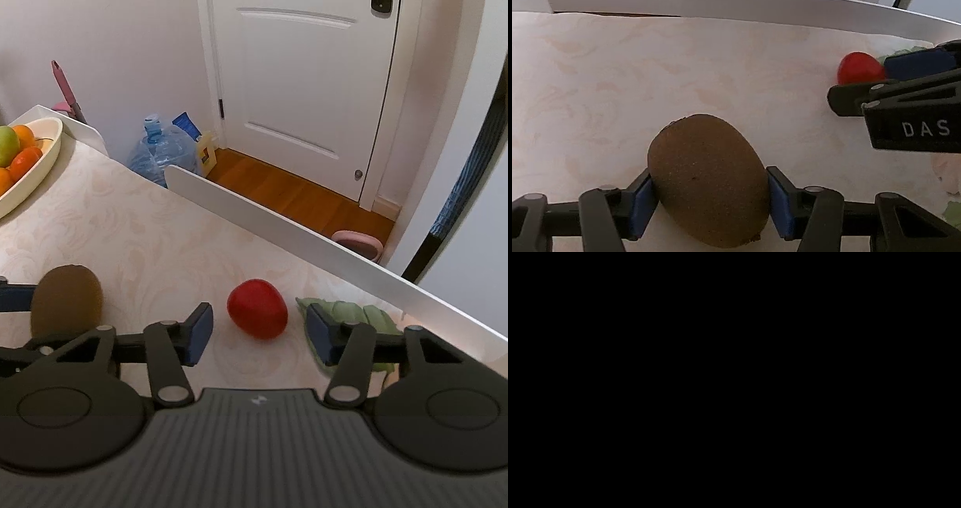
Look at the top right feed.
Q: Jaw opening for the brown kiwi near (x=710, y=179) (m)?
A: Roughly 0.045 m.
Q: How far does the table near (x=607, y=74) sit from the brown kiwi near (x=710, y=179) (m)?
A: Roughly 0.117 m.
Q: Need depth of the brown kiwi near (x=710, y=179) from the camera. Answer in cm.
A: About 12.8 cm from the camera.
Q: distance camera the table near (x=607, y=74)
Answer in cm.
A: Around 21.3 cm.
